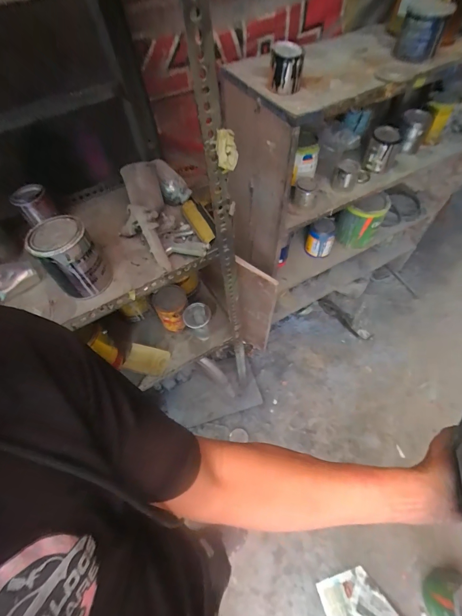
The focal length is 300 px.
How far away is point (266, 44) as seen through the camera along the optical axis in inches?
32.59

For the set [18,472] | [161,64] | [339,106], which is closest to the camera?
[18,472]

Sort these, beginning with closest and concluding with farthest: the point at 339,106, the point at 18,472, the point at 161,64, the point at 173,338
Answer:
the point at 18,472 → the point at 339,106 → the point at 161,64 → the point at 173,338

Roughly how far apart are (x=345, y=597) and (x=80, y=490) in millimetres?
1231

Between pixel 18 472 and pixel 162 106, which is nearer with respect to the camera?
pixel 18 472

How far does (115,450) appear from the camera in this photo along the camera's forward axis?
24.1cm

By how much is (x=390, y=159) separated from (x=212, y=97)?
772 mm

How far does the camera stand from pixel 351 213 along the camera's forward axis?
1108 mm

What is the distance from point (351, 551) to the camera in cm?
105.6

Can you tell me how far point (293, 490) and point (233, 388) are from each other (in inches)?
39.73

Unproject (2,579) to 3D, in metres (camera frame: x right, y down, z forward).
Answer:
(-0.116, 0.138, 0.153)

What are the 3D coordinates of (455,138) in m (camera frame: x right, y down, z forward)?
(0.753, -0.568, 1.008)

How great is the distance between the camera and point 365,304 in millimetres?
1529

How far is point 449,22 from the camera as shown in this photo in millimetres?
682

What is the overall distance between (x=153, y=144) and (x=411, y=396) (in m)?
1.39

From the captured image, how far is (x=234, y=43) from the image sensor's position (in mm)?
806

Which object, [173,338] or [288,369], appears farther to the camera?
[288,369]

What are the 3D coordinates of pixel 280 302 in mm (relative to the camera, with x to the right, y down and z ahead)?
(218, -25, 1329)

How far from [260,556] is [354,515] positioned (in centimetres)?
99.0

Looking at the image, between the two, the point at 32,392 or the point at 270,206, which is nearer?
the point at 32,392

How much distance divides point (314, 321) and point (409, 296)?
1.773 ft

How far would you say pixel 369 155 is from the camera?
37.22 inches

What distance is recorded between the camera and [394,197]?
1299 millimetres
